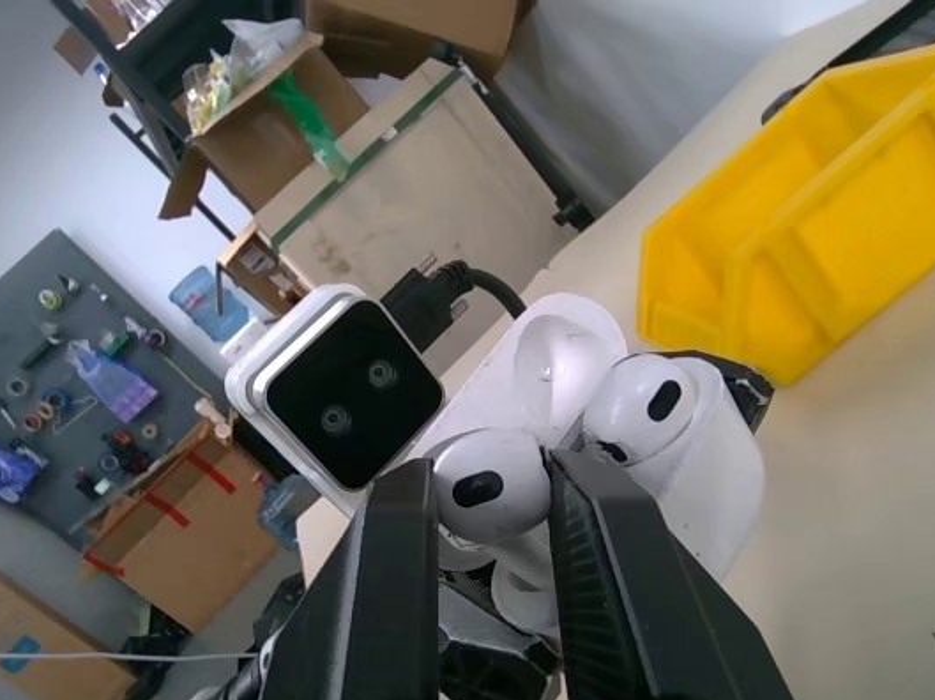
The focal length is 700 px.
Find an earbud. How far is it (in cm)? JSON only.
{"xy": [644, 405], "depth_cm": 11.6}
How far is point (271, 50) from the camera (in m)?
1.005
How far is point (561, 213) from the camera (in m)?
1.077
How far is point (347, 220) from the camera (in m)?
1.033
